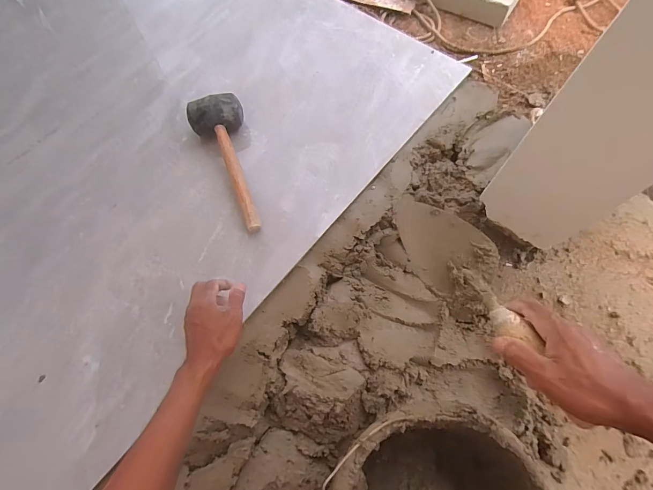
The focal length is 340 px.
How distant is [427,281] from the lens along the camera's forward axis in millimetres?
432

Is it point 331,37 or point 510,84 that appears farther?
point 510,84

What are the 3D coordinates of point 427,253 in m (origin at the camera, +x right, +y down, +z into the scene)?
(0.128, 0.011, 0.432)

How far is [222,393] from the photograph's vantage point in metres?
0.542

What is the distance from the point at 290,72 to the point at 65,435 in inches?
31.44

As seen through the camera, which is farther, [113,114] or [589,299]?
[113,114]

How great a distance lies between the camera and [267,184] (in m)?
0.664

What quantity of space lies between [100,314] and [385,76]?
0.744m

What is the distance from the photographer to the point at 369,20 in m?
0.833

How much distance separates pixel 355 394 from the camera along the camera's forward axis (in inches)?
21.18

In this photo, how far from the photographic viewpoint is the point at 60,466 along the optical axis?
19.69 inches

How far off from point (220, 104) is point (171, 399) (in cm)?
52.0

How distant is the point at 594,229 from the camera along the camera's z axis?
2.261 ft

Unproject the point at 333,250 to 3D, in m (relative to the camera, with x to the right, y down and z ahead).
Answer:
(0.012, 0.009, 0.635)

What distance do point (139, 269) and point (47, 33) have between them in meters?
0.667

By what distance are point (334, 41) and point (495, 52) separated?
0.588m

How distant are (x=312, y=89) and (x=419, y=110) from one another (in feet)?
0.788

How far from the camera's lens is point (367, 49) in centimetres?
80.5

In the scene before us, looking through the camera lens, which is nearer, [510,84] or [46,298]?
[46,298]

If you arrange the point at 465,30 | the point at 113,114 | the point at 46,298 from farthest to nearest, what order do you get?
1. the point at 465,30
2. the point at 113,114
3. the point at 46,298

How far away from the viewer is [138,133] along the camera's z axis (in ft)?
2.345

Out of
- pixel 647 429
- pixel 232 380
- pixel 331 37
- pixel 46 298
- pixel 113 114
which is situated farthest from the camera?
pixel 331 37

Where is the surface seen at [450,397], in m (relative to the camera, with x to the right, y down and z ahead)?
(0.205, 0.253, 0.568)
